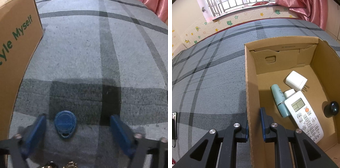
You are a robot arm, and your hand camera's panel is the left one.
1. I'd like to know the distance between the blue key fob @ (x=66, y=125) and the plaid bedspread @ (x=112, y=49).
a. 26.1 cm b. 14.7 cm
b
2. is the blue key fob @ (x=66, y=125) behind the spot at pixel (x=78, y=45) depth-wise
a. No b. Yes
a
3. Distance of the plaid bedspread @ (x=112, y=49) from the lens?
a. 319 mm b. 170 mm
b
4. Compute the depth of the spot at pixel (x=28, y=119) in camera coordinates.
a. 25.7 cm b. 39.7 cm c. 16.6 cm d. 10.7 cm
d
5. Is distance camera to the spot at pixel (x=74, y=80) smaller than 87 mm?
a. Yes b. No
b
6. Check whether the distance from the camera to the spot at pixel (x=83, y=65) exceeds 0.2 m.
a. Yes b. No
b
